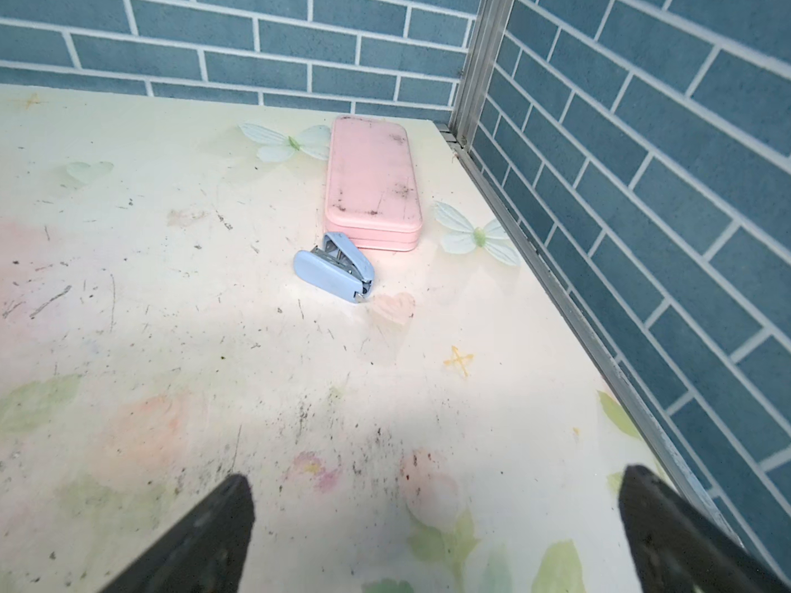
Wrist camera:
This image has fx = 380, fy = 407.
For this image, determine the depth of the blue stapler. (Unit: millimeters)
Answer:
293
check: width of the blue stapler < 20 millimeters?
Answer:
nope
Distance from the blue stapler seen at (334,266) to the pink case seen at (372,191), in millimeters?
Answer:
100
